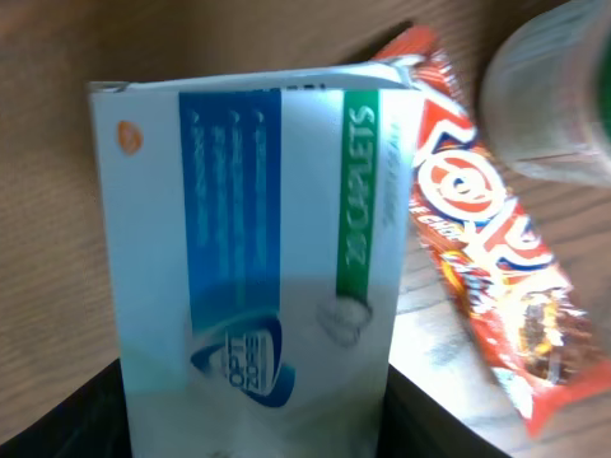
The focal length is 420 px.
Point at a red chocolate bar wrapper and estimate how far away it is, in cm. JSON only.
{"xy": [507, 281], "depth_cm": 16.4}
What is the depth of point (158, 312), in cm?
6.6
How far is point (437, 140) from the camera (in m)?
0.15
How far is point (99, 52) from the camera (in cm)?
16.5
